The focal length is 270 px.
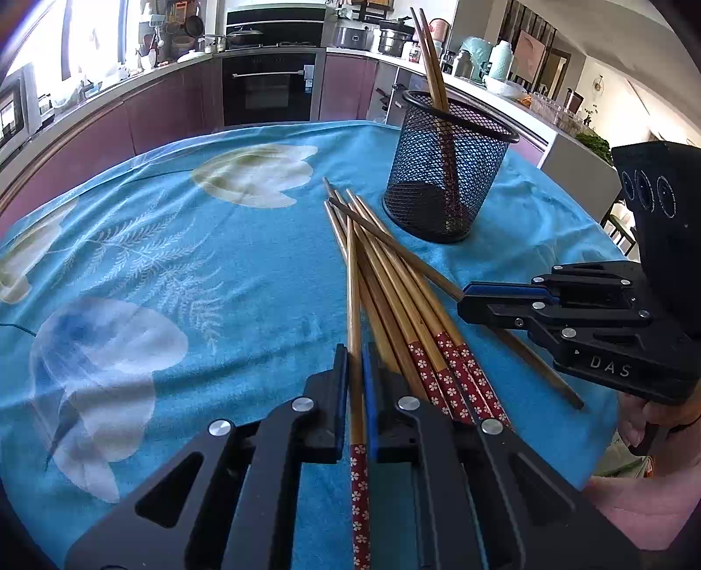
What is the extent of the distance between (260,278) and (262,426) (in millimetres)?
104

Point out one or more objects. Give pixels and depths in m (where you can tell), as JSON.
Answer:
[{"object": "blue flowered cloth", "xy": [175, 263], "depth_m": 0.154}, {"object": "oven", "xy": [270, 88], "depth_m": 1.725}, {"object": "black mesh cup", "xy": [447, 171]}]

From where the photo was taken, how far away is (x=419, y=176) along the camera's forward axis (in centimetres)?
17.6

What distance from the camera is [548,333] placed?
9.9cm

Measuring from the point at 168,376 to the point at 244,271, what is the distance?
0.08 metres

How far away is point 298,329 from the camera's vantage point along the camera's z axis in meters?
0.14

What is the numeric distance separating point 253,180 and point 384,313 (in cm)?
17.2

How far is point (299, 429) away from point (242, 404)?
0.175ft

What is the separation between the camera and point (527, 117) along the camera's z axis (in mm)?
529

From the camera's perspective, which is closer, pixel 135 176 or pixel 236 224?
pixel 236 224

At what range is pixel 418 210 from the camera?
19.3 cm

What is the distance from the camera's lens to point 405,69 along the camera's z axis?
3.913 feet

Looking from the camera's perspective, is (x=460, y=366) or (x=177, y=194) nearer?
(x=460, y=366)

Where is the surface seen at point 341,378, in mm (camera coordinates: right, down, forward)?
(-4, 36, 97)

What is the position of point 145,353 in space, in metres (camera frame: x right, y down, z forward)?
(-0.115, 0.039, 0.112)

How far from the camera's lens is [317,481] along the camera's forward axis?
9.3cm

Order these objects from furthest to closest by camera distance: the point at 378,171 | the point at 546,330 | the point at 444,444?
the point at 378,171
the point at 546,330
the point at 444,444

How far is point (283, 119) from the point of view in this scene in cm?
198.9
